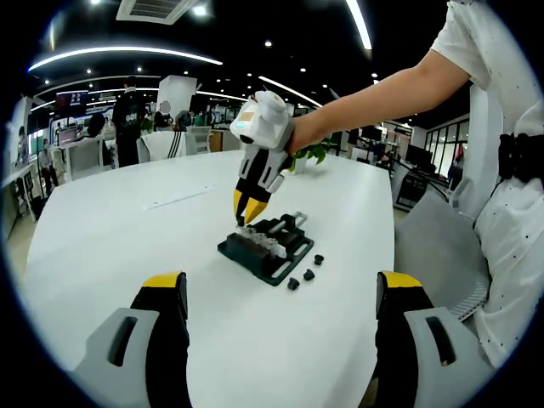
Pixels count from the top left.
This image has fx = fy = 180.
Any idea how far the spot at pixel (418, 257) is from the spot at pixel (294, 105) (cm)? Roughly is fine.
roughly 542 centimeters
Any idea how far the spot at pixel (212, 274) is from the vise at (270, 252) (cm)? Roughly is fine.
roughly 10 centimeters
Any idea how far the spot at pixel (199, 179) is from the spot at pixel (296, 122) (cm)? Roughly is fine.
roughly 54 centimeters
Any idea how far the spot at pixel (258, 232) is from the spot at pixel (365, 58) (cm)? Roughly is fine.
roughly 381 centimeters
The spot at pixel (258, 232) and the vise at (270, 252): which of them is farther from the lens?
the spot at pixel (258, 232)
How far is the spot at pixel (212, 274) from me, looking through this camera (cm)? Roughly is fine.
roughly 26 centimeters
